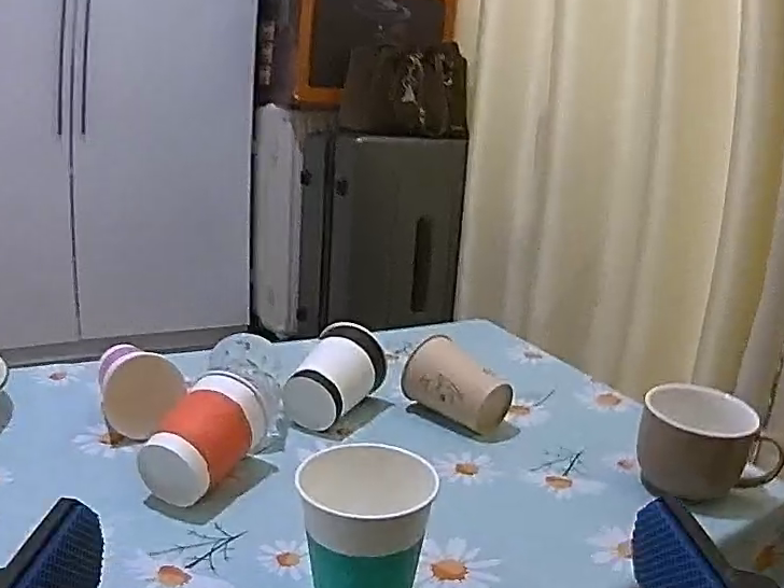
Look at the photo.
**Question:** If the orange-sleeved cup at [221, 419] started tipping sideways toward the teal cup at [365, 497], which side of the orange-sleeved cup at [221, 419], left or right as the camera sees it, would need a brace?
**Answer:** right

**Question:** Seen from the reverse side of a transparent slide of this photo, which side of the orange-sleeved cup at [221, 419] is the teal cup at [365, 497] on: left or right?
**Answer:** left

